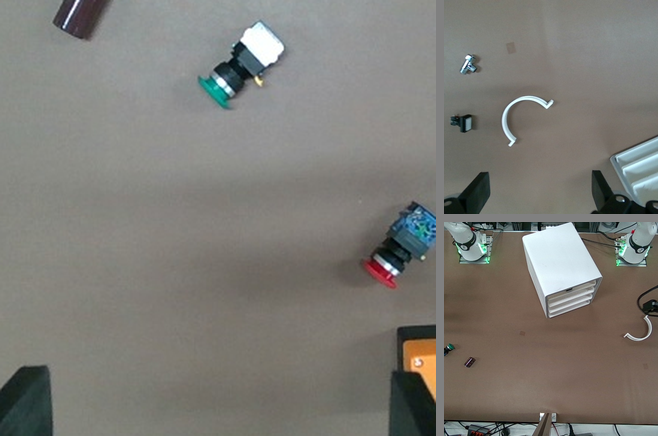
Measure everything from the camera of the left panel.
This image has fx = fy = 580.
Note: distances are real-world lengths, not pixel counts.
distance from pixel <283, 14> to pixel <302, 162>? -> 14 cm.
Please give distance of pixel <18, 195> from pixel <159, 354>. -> 21 cm.
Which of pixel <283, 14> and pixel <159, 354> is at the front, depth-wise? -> Pixel <283, 14>.
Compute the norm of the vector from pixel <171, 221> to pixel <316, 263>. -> 14 cm.
